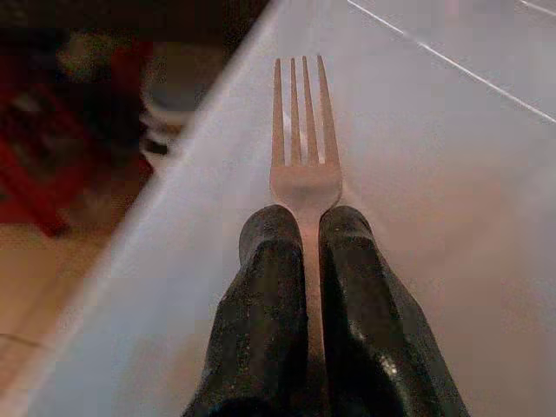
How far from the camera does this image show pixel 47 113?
2.847 feet

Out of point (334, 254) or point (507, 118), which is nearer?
point (334, 254)

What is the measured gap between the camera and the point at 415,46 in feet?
0.71

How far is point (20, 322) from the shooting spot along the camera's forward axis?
825 mm

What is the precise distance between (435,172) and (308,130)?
0.06 metres

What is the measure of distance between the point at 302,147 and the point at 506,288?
3.24 inches

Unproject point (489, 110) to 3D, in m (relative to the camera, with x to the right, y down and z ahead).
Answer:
(0.103, -0.046, 0.171)

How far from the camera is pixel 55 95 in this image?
34.14 inches

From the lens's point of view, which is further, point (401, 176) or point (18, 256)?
point (18, 256)

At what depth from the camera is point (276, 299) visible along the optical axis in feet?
0.20

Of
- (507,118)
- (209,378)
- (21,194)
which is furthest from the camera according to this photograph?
(21,194)

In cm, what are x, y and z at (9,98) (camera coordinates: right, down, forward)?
(-62.7, -24.7, 82.0)

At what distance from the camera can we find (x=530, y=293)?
0.361 feet

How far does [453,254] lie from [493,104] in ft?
0.33

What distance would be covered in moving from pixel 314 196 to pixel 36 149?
1081mm

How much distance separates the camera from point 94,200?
956mm

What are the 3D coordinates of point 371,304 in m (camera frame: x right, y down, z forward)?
(0.016, 0.017, 0.061)

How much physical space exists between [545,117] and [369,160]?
0.10 m

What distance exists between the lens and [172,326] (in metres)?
0.10

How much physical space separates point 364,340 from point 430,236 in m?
0.08

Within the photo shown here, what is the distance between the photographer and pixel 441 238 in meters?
0.12

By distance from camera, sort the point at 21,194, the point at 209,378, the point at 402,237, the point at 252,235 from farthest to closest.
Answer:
the point at 21,194 → the point at 402,237 → the point at 252,235 → the point at 209,378
